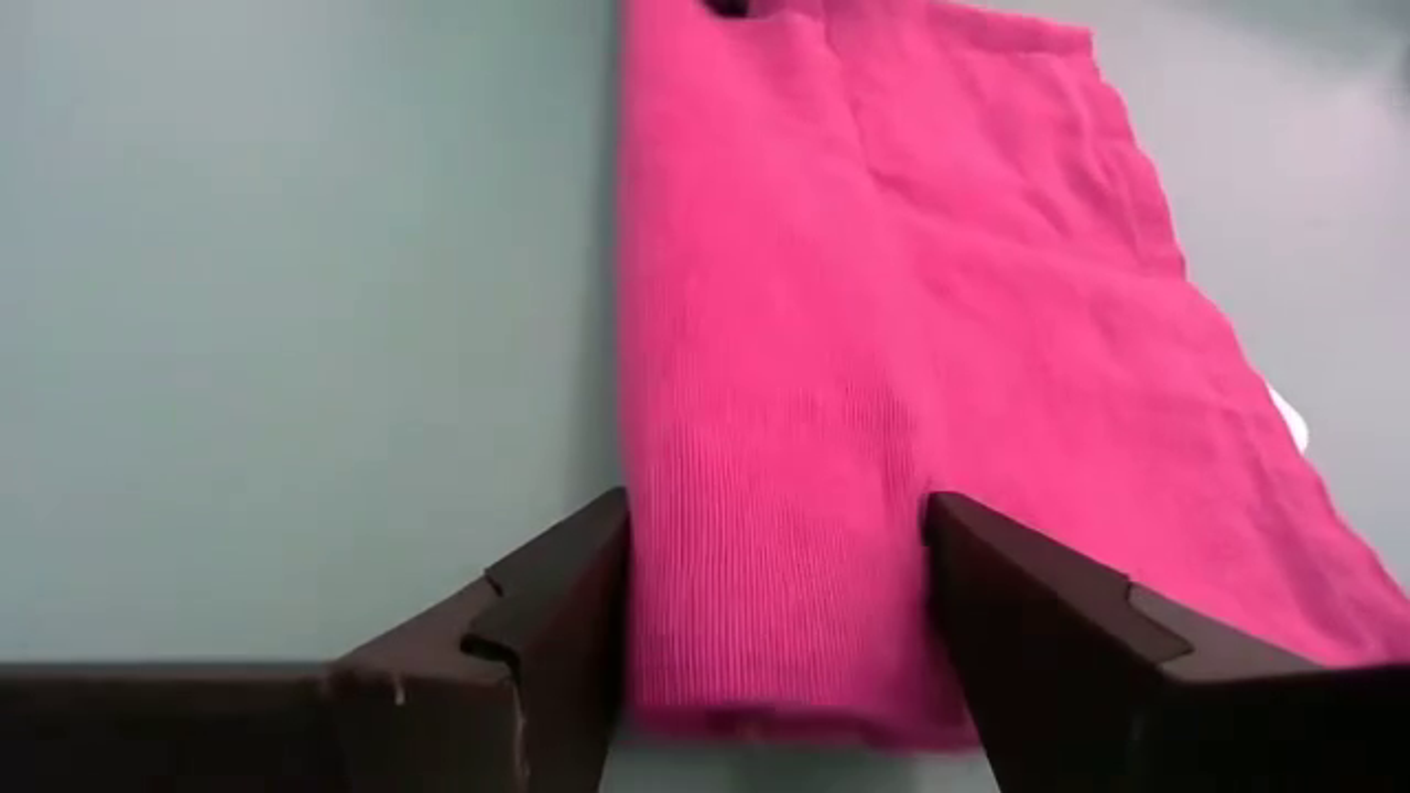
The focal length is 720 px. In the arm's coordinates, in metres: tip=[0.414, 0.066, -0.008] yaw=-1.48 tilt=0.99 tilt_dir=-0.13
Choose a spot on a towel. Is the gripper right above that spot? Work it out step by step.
Towel: at (884, 377)
Spot straight below the gripper: (782, 520)
Offset right in the image ≈ 0.014 m
Offset up in the image ≈ 0.022 m
Image right, in the arm's axes = (cos(yaw), sin(yaw)) = (cos(-1.48), sin(-1.48)) = (0.091, -0.996)
Image up, in the arm's axes = (-sin(yaw), cos(yaw)) = (0.996, 0.091)
Move = offset right × image right + offset up × image up = 0.014 × (0.091, -0.996) + 0.022 × (0.996, 0.091) = (0.023, -0.012) m
Goal = tip + move = (0.414, 0.066) + (0.023, -0.012) = (0.437, 0.054) m
Length of the move = √(0.023² + (-0.012)²) = 0.026 m
Lined up (within 0.02 m)? 0.026 ≥ 0.02, so no
